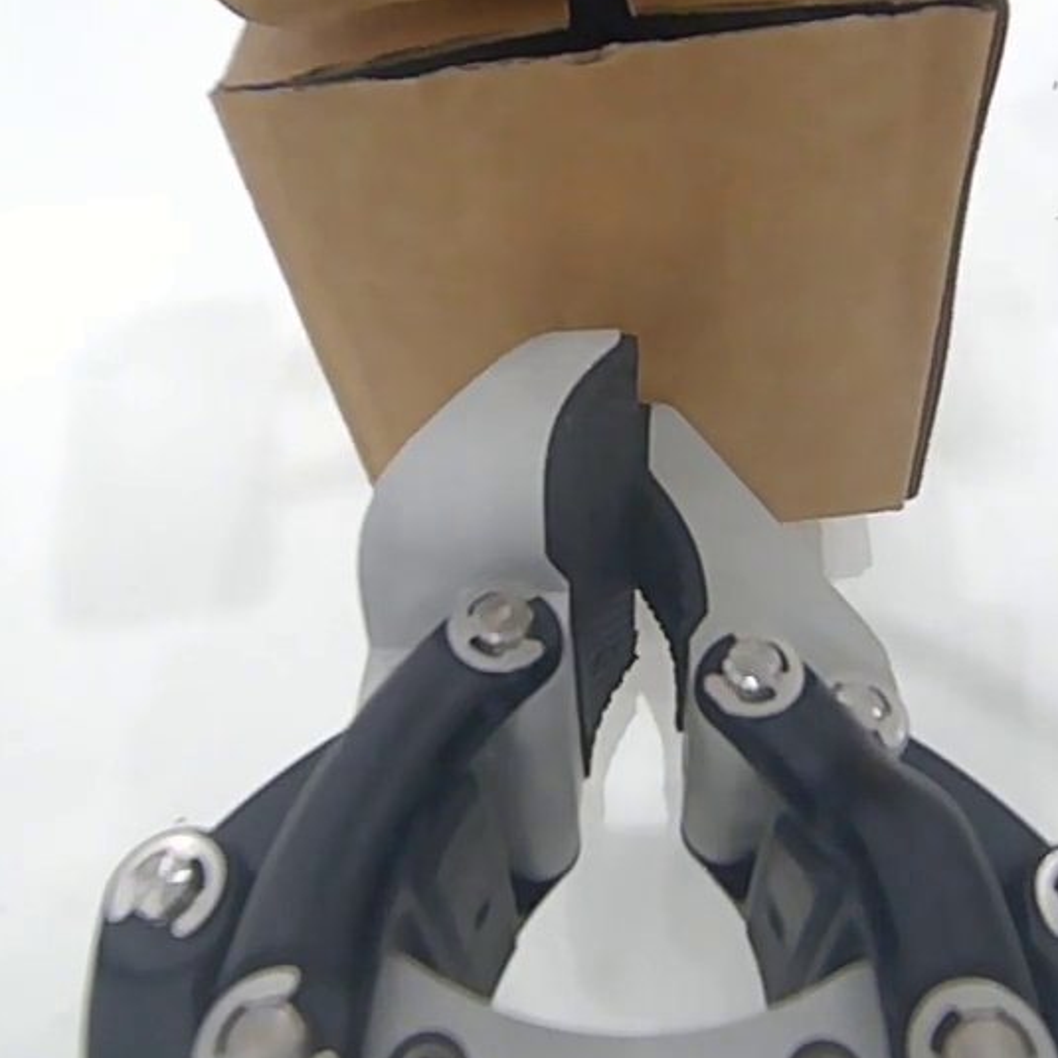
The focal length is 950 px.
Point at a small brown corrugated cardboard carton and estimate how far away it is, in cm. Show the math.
Location: (679, 103)
Edges: (247, 187), (998, 59)
Size in pixels = √((998 - 247)² + (187 - 59)²) = 762 px
Physical size ≈ 8.8 cm
Distance from the camera = focal length × physical size / size in pixels = 950 × 8.8 / 762 = 11.0 cm
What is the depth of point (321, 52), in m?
0.106
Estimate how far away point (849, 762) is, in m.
0.075
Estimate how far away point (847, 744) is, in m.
0.076
